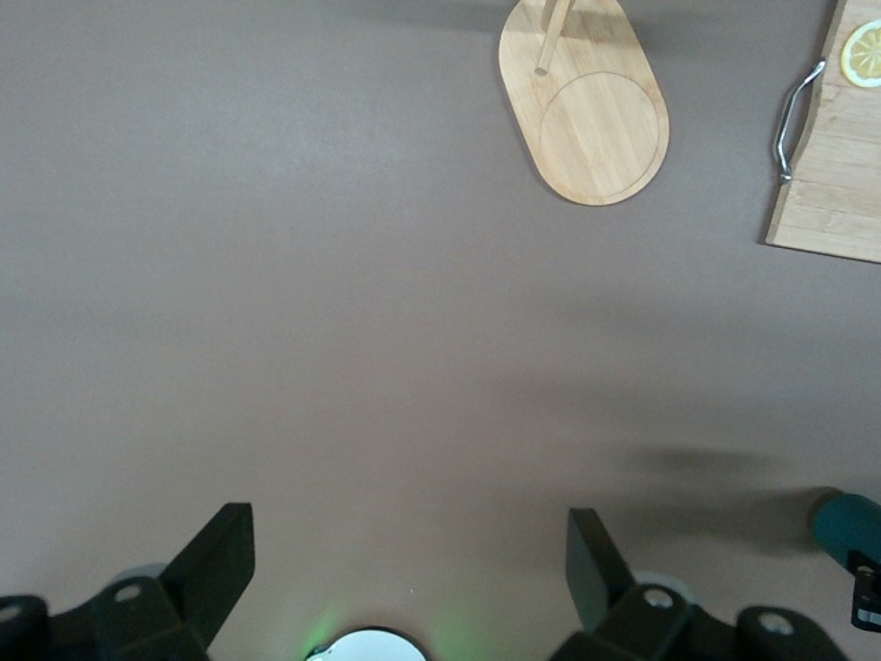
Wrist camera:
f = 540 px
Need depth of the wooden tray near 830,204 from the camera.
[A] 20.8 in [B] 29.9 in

[A]

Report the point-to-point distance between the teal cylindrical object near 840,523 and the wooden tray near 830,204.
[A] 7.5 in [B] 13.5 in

[B]

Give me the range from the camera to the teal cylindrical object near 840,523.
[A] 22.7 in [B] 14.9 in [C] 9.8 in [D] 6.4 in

[A]

